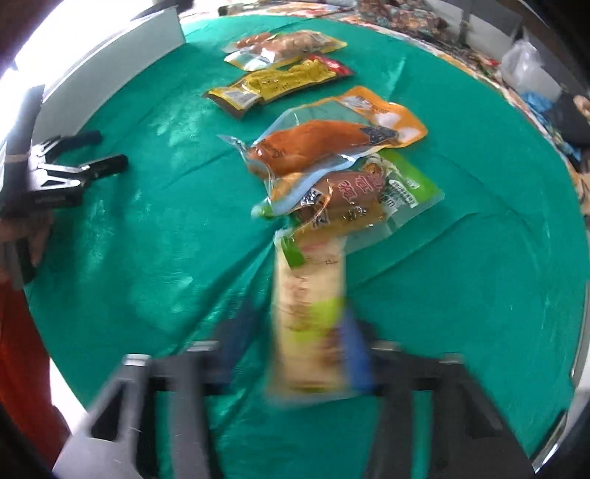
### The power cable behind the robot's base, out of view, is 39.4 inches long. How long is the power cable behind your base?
The power cable is 39.4 inches long.

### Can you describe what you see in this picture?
Several packaged snacks are laid out in a line on a green covering, with a gripper's jaws at the bottom edge and another gripper at the left.

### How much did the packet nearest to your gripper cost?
I can't tell what it cost from the photo.

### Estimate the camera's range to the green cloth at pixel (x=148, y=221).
0.147 meters

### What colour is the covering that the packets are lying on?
The covering is green.

